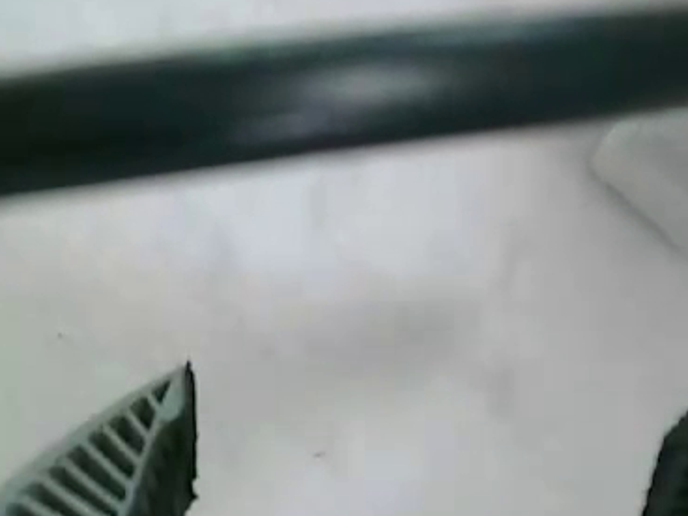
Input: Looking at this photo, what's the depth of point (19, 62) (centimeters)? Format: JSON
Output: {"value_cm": 17.9}
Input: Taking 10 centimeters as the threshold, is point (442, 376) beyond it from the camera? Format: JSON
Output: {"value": true}
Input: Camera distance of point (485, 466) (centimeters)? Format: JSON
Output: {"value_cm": 16.2}
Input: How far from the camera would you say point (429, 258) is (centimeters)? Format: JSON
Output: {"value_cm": 16.8}
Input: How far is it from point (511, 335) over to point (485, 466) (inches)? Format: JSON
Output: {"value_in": 1.0}
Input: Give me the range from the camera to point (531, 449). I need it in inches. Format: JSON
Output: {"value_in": 6.4}
